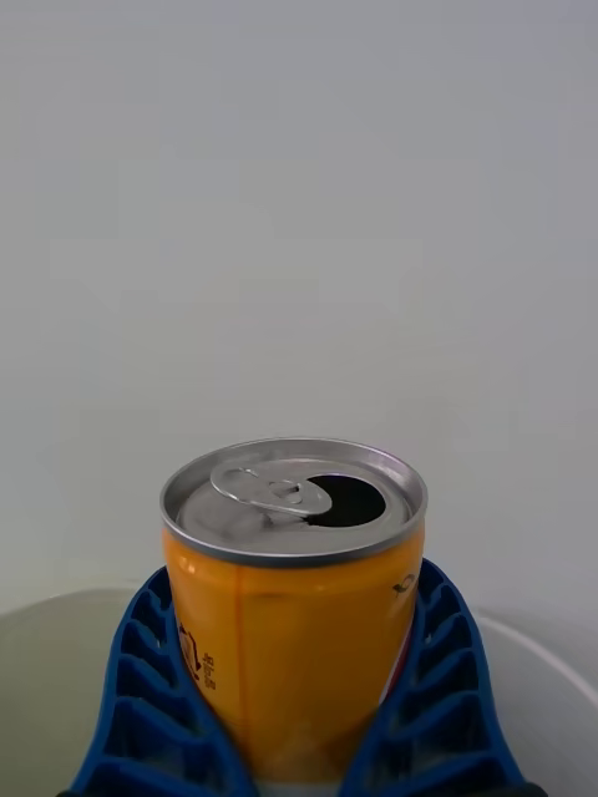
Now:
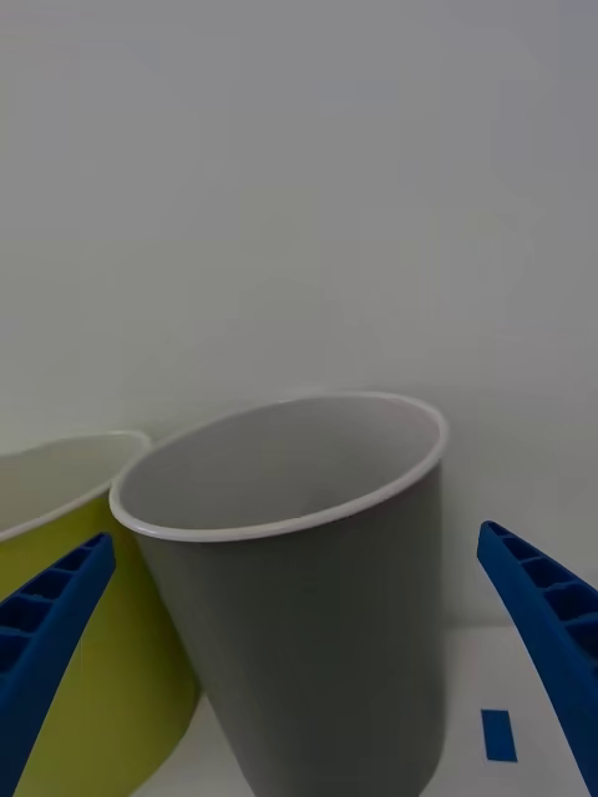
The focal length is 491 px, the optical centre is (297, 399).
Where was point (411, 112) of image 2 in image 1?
out of view
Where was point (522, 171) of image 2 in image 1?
out of view
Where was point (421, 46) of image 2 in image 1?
out of view
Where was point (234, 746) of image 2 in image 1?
out of view
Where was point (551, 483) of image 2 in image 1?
out of view
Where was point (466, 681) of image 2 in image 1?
out of view
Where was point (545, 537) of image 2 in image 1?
out of view
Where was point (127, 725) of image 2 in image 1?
out of view
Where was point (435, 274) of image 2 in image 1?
out of view
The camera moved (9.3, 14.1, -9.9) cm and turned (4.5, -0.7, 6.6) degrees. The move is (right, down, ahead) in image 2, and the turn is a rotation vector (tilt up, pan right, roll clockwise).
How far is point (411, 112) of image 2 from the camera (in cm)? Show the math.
In image 1: out of view, so can't triangulate
Depth by eye ~ 31.8 cm
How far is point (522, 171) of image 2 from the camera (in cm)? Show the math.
In image 1: out of view, so can't triangulate
Depth by eye ~ 31.7 cm
